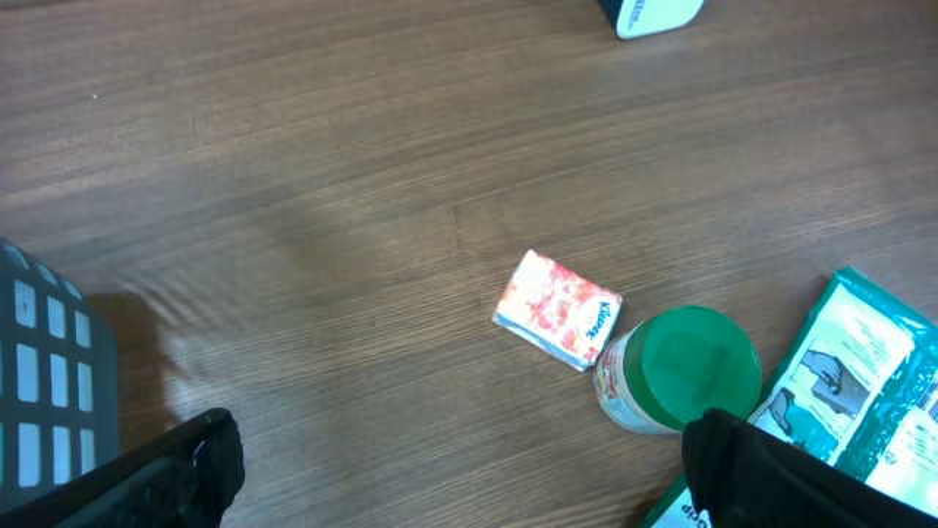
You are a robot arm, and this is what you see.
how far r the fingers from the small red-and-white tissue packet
approximately 9.0 in

